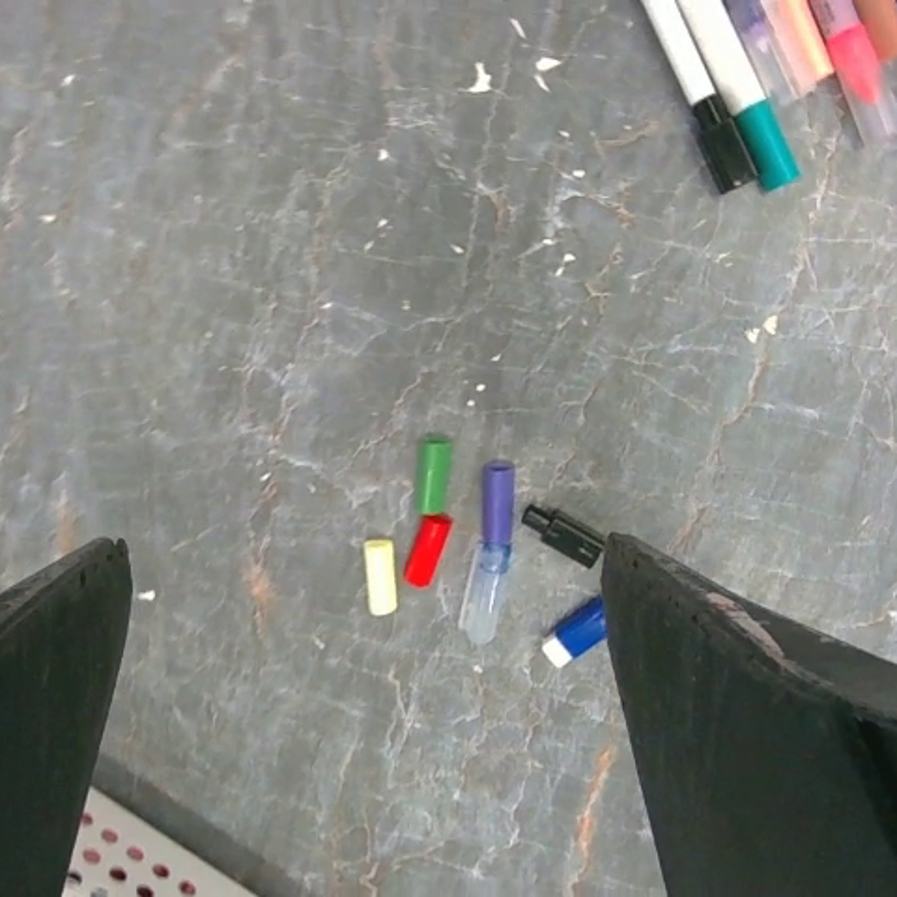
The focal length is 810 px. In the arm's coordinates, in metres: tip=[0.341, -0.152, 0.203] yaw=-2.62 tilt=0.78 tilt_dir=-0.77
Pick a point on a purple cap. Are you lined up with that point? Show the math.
Purple cap: at (496, 471)
Where the gripper would land, going straight down: (491, 431)
Error right in the image ≈ 0.003 m
Error up in the image ≈ -0.015 m
Image right, in the arm's axes = (cos(yaw), sin(yaw)) = (cos(-2.62), sin(-2.62)) = (-0.867, -0.498)
Image up, in the arm's axes = (-sin(yaw), cos(yaw)) = (0.498, -0.867)
Move = error right × image right + error up × image up = 0.003 × (-0.867, -0.498) + (-0.015) × (0.498, -0.867) = (-0.010, 0.012) m
Goal = tip + move = (0.341, -0.152) + (-0.010, 0.012) = (0.331, -0.140) m
Length of the move = √((-0.010)² + 0.012²) = 0.016 m
Lined up (within 0.02 m)? 0.016 < 0.02, so yes
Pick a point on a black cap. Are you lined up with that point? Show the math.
Black cap: at (726, 157)
Where the gripper would land, going straight down: (491, 431)
Error right in the image ≈ 0.084 m
Error up in the image ≈ 0.102 m
Image right, in the arm's axes = (cos(yaw), sin(yaw)) = (cos(-2.62), sin(-2.62)) = (-0.867, -0.498)
Image up, in the arm's axes = (-sin(yaw), cos(yaw)) = (0.498, -0.867)
Move = error right × image right + error up × image up = 0.084 × (-0.867, -0.498) + 0.102 × (0.498, -0.867) = (-0.022, -0.130) m
Goal = tip + move = (0.341, -0.152) + (-0.022, -0.130) = (0.319, -0.282) m
Length of the move = √((-0.022)² + (-0.130)²) = 0.132 m
Lined up (within 0.02 m)? 0.132 ≥ 0.02, so no
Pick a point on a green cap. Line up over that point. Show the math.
Green cap: at (759, 122)
Where the gripper would land, going straight down: (491, 431)
Error right in the image ≈ 0.094 m
Error up in the image ≈ 0.112 m
Image right, in the arm's axes = (cos(yaw), sin(yaw)) = (cos(-2.62), sin(-2.62)) = (-0.867, -0.498)
Image up, in the arm's axes = (-sin(yaw), cos(yaw)) = (0.498, -0.867)
Move = error right × image right + error up × image up = 0.094 × (-0.867, -0.498) + 0.112 × (0.498, -0.867) = (-0.026, -0.144) m
Goal = tip + move = (0.341, -0.152) + (-0.026, -0.144) = (0.315, -0.296) m
Length of the move = √((-0.026)² + (-0.144)²) = 0.146 m
Lined up before the move (within 0.02 m)? 0.146 ≥ 0.02, so no
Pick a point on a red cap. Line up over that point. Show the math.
Red cap: at (434, 524)
Where the gripper would land, going straight down: (491, 431)
Error right in the image ≈ -0.021 m
Error up in the image ≈ -0.037 m
Image right, in the arm's axes = (cos(yaw), sin(yaw)) = (cos(-2.62), sin(-2.62)) = (-0.867, -0.498)
Image up, in the arm's axes = (-sin(yaw), cos(yaw)) = (0.498, -0.867)
Move = error right × image right + error up × image up = -0.021 × (-0.867, -0.498) + (-0.037) × (0.498, -0.867) = (0.000, 0.043) m
Goal = tip + move = (0.341, -0.152) + (0.000, 0.043) = (0.341, -0.109) m
Length of the move = √(0.000² + 0.043²) = 0.043 m
Lined up before the move (within 0.02 m)? 0.043 ≥ 0.02, so no
